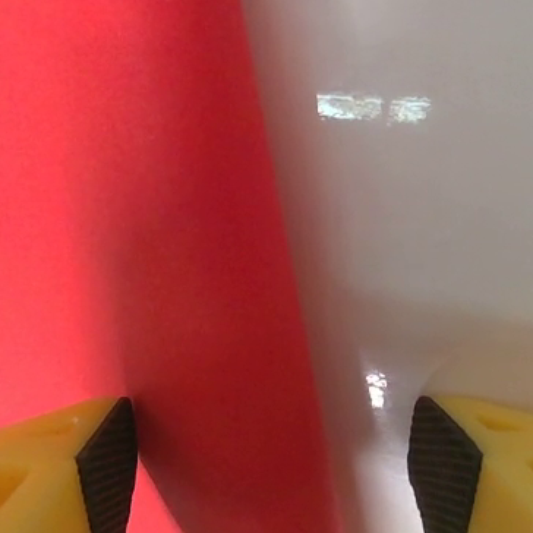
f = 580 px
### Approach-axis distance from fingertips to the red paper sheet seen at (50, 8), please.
31 mm forward.

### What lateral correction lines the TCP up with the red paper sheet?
37 mm to the left, approximately.

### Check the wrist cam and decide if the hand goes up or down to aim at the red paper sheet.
That's a move up.

